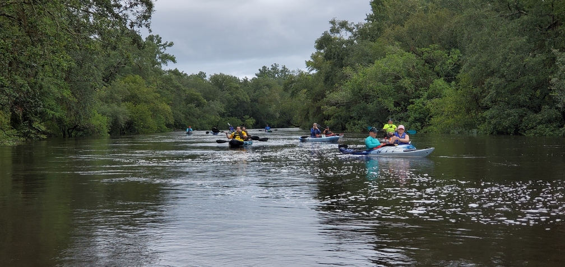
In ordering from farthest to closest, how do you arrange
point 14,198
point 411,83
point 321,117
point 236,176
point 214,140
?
1. point 321,117
2. point 411,83
3. point 214,140
4. point 236,176
5. point 14,198

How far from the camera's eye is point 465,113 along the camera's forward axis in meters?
48.8

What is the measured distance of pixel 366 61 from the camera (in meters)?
70.9

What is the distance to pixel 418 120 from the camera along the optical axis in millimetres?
61281

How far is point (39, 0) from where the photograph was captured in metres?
16.9

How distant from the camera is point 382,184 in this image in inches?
517

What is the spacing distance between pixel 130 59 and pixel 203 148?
1094 centimetres

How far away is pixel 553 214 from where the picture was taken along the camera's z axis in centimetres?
880

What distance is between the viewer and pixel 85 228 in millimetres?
8008

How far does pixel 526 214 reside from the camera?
29.1 feet

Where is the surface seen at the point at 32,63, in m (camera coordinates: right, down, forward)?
(-7.64, -2.14, 17.75)

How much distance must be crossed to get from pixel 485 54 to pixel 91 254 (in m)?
38.0

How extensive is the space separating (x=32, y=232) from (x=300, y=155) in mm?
16817

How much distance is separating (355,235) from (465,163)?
12.2m

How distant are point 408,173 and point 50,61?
35.9 feet

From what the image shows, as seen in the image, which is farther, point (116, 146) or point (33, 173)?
point (116, 146)

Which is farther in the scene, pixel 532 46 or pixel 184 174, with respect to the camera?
pixel 532 46

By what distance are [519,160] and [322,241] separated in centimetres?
1445

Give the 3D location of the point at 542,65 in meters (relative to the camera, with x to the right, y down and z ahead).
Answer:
(16.76, -4.36, 37.41)

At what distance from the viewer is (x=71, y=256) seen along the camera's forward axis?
6398 millimetres

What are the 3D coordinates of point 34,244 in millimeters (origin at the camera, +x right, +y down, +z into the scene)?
(-2975, 1338, 6973)

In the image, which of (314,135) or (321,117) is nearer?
(314,135)

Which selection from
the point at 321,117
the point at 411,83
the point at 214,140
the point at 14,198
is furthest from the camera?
the point at 321,117
